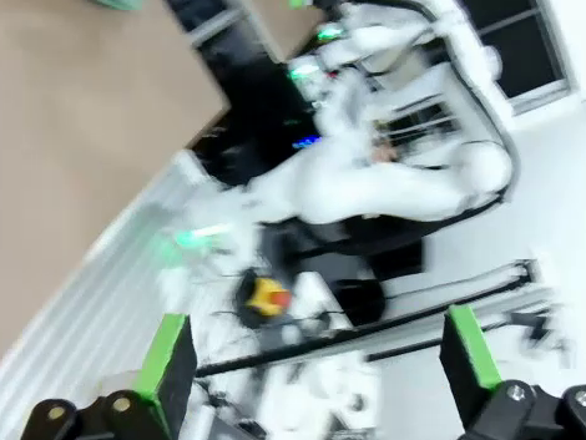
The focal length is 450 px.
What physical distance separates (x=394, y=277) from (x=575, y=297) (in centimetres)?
114.9

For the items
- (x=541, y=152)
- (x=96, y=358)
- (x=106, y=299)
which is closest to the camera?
(x=96, y=358)

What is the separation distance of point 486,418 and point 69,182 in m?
0.672

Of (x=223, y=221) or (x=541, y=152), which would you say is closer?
(x=223, y=221)

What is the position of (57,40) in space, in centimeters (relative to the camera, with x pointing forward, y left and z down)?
(66.9, 41.3, -30.4)

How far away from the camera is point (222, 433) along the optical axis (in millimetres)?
847

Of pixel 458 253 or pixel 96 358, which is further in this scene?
pixel 458 253

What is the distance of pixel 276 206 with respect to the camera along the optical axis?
970mm

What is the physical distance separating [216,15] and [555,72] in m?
3.384

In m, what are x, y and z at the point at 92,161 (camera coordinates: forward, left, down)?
(0.682, 0.326, -0.091)

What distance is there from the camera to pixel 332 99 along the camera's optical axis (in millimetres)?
2233

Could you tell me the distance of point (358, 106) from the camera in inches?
100.99

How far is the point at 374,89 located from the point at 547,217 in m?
1.588

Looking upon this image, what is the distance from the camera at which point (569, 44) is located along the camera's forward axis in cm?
334.6

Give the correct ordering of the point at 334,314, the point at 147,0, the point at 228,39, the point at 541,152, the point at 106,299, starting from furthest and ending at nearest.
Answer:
1. the point at 541,152
2. the point at 228,39
3. the point at 334,314
4. the point at 147,0
5. the point at 106,299

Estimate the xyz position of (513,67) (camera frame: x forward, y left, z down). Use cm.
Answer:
(382.0, -210.8, -145.3)

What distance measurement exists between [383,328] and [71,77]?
658 millimetres

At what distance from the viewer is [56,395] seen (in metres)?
0.618

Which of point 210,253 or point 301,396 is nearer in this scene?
point 210,253

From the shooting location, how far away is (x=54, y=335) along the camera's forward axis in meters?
0.657

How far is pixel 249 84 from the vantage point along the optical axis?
6.796ft

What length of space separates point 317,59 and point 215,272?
1314 millimetres

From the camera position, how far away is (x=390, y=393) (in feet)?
8.318
